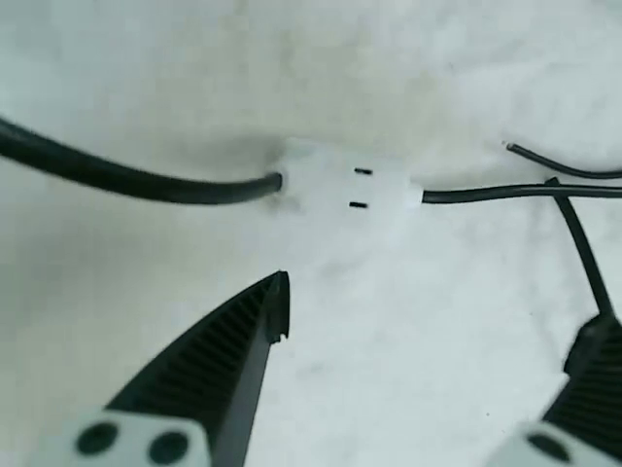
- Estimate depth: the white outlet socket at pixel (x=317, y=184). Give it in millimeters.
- 169 mm
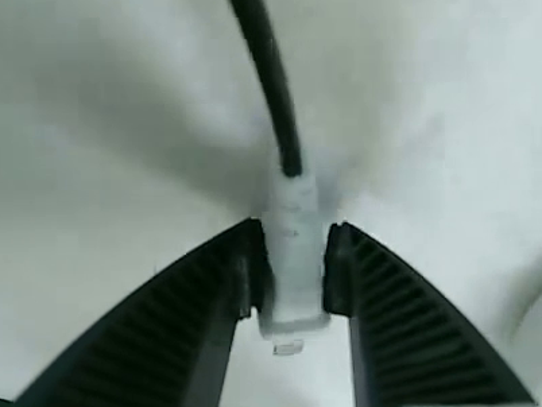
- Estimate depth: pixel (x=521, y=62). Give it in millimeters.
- 90 mm
